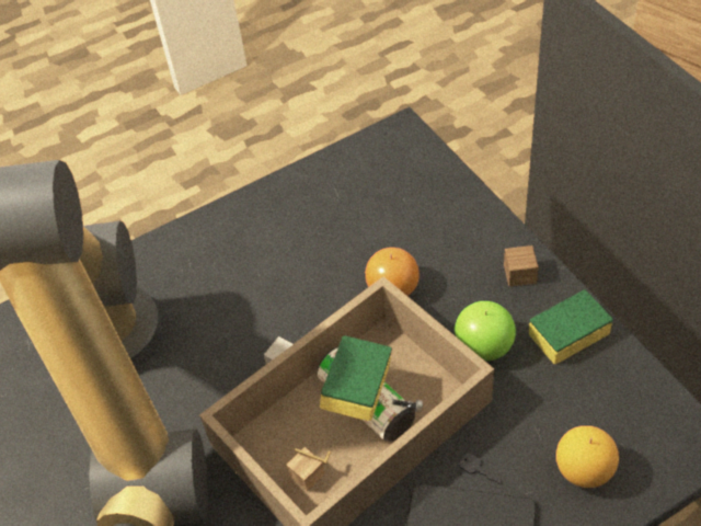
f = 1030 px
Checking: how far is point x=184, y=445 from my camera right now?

1.17 m.

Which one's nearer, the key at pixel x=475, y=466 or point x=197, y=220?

The key at pixel x=475, y=466.

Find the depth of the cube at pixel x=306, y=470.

1.23 m.

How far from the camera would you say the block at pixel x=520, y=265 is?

1.39 m.

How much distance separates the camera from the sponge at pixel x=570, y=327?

1.33 m.

